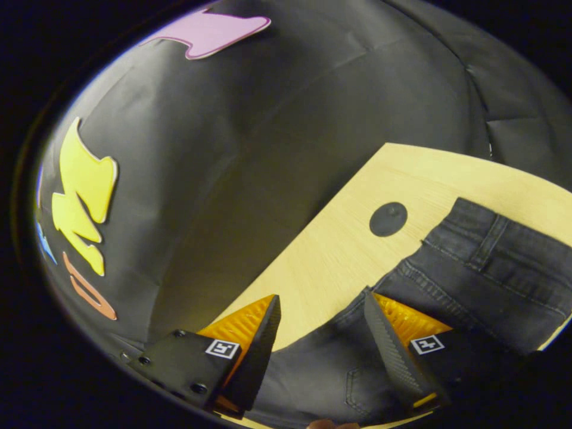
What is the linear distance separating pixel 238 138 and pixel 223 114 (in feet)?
0.169

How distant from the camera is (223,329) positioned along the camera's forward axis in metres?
0.089

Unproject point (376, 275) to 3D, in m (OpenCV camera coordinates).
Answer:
(0.098, 0.077, 0.185)

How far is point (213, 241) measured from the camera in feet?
1.080

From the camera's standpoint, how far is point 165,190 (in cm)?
25.2

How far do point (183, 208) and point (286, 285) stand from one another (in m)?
0.225

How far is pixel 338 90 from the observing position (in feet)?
0.869

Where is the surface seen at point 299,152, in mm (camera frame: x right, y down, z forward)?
(20, -118, 306)

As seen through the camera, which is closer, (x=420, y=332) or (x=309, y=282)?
(x=420, y=332)

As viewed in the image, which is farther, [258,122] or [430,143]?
[430,143]

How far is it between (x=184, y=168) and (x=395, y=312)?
31.1cm

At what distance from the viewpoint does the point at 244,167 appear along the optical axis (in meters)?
0.288

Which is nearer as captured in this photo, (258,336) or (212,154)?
(258,336)

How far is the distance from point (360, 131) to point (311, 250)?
10.51 inches

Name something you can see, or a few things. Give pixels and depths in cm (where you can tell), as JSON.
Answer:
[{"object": "tabletop", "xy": [342, 250], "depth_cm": 26.1}, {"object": "dark round cap", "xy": [388, 218], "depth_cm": 22.4}, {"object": "waistband", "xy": [509, 250]}]

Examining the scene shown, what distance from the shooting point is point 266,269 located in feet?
1.341

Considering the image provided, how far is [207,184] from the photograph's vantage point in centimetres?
27.7

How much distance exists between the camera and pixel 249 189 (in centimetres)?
30.9
